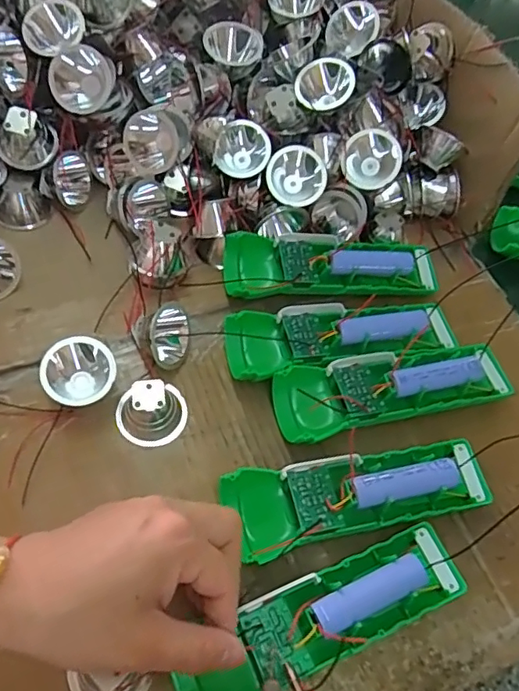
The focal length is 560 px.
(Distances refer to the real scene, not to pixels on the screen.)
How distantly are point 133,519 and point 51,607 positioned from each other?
47mm

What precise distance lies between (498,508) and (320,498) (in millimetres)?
115

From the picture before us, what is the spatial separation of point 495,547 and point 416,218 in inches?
9.74

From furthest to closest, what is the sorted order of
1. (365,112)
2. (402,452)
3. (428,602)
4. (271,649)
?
(365,112) > (402,452) > (428,602) > (271,649)

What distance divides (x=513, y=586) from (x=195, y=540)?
0.636 feet

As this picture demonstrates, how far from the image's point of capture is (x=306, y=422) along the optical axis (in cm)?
35.2

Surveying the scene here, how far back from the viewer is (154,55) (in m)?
0.39

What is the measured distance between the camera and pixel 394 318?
0.38m

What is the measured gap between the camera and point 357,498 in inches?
12.30

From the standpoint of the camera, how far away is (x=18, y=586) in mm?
222

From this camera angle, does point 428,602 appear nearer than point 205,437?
Yes

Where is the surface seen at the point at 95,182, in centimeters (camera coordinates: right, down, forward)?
(-12.7, -12.7, 43.2)

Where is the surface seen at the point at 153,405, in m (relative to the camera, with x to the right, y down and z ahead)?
(-0.064, 0.036, 0.334)

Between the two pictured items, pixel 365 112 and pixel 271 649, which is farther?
pixel 365 112

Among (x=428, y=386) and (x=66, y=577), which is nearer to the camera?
(x=66, y=577)

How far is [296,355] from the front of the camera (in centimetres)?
35.9

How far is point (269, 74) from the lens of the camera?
407mm

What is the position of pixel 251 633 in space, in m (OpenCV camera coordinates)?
(-0.004, 0.143, 0.276)

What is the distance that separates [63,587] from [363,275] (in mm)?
275

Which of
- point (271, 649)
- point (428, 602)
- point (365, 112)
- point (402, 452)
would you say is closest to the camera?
point (271, 649)

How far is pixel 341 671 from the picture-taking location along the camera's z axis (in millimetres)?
293

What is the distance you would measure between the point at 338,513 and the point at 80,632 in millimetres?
146

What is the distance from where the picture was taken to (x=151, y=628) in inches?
9.11
